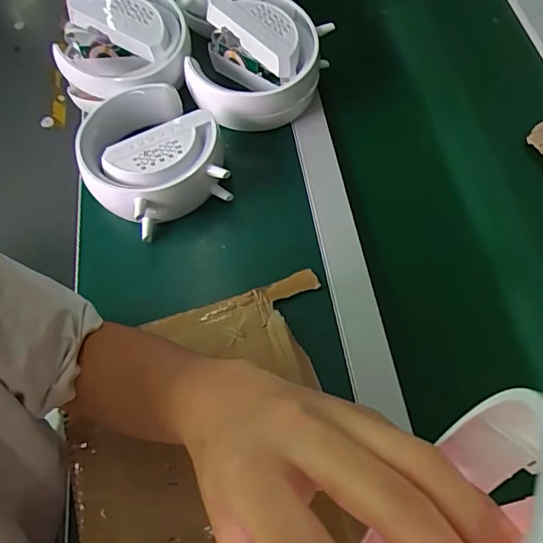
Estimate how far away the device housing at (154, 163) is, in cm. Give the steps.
Edges: (86, 188), (217, 123)
Physical span ≈ 15.6 cm
Span in the image = √((217 − 86)² + (188 − 123)²) = 146 px
Focal length ≈ 500 px
Depth = focal length × physical span / span in the image = 500 × 15.6 / 146 = 53.4 cm
